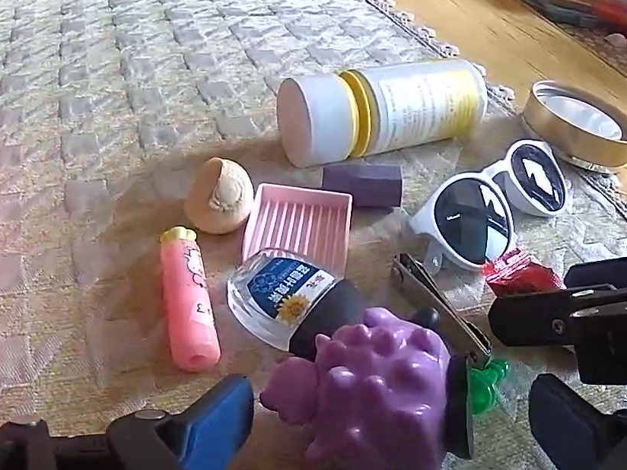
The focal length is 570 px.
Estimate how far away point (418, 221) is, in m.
0.231
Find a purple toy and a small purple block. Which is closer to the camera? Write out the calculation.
Purple toy: at (382, 398), depth ≈ 14.2 cm
Small purple block: at (373, 185), depth ≈ 25.7 cm
Depths: 14.2 < 25.7
Closer: purple toy
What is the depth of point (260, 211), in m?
0.247
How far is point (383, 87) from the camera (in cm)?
27.0
